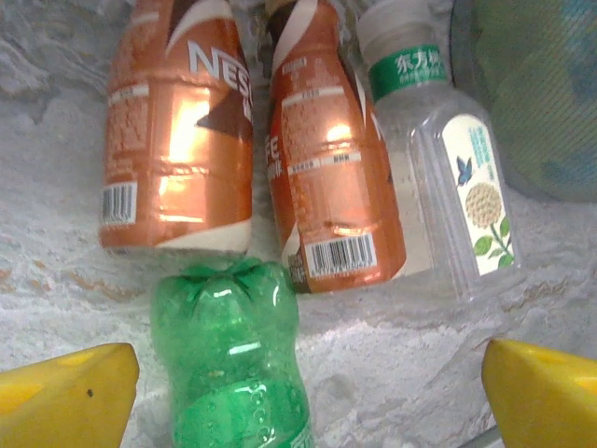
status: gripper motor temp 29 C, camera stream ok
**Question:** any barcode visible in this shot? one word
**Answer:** Yes

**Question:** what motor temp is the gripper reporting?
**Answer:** 29 C

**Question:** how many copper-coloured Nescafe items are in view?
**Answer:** Two

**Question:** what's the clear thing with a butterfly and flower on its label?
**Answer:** It's a clear plastic bottle.

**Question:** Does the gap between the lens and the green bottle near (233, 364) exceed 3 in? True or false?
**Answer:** true

